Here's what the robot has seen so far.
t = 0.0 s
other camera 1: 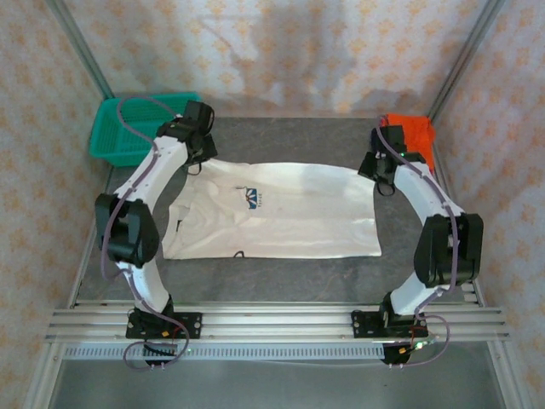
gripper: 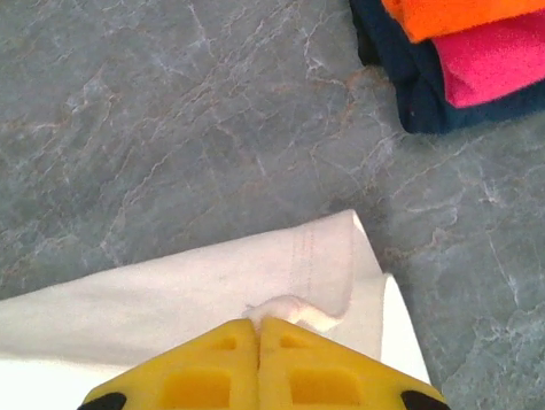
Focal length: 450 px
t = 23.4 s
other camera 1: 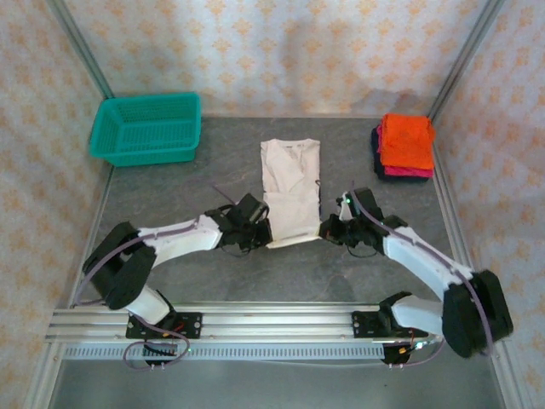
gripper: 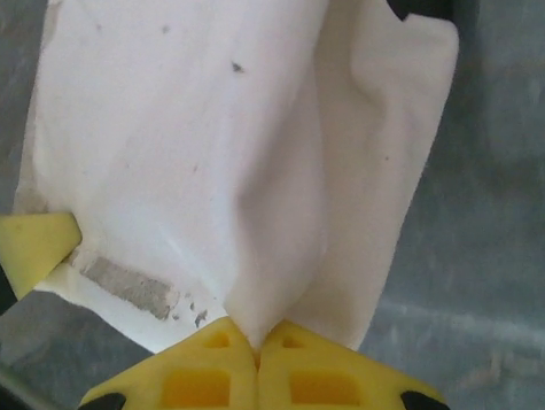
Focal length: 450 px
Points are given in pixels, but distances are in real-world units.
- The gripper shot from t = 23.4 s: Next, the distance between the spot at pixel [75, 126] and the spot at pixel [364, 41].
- Around 0.155 m
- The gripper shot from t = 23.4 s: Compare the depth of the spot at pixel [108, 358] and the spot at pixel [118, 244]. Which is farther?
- The spot at pixel [108, 358]
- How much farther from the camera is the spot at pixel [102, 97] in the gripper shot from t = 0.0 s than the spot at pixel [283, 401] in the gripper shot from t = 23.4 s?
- 0.175 m
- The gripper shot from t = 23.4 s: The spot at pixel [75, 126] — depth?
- Around 0.212 m
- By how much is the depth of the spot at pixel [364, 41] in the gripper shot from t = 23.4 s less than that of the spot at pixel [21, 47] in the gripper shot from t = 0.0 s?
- 0.135 m
